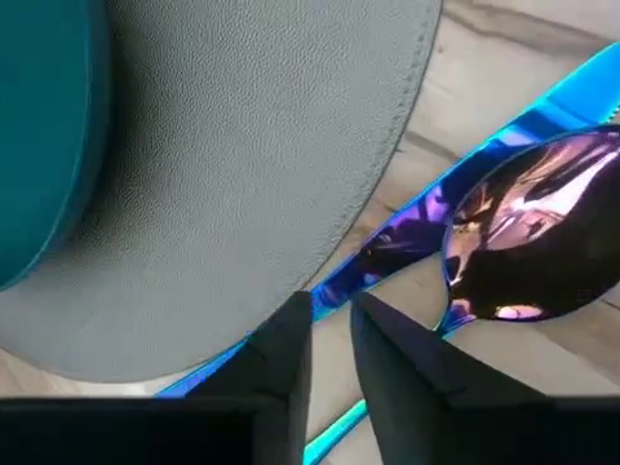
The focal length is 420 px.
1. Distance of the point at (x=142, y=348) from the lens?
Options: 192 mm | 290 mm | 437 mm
192 mm
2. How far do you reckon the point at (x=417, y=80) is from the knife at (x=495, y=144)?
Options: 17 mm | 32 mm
32 mm
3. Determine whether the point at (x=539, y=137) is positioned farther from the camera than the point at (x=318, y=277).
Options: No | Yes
No
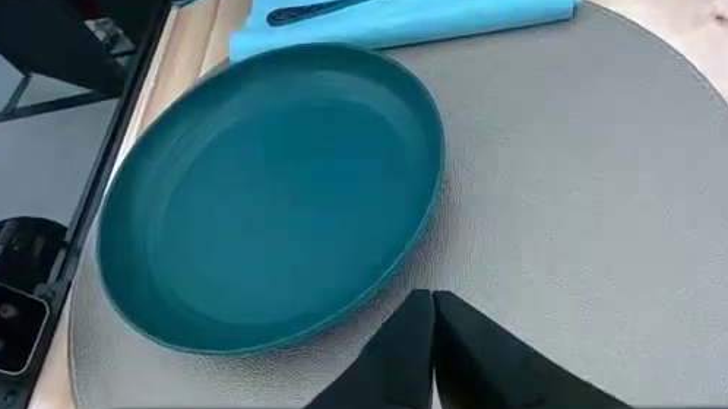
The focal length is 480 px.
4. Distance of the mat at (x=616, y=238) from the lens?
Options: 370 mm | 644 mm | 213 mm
213 mm
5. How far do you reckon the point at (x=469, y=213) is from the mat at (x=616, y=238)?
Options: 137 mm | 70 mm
70 mm
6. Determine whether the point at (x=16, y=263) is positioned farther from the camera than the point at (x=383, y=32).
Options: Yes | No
No
